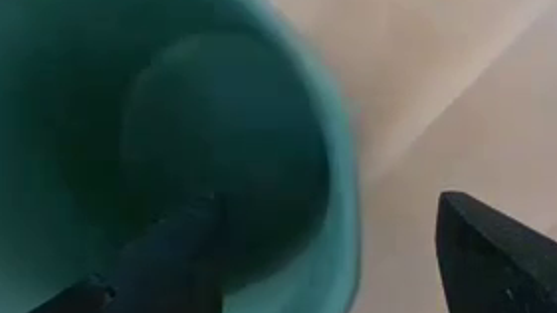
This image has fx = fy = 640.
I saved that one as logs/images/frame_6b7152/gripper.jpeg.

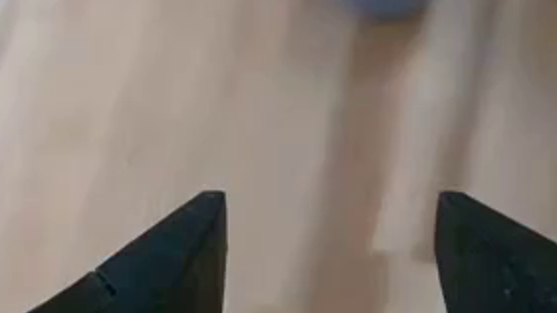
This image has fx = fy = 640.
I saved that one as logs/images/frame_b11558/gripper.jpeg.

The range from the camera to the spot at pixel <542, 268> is 8 centimeters.
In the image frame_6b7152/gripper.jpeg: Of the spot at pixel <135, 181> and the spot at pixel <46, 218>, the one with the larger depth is the spot at pixel <135, 181>.
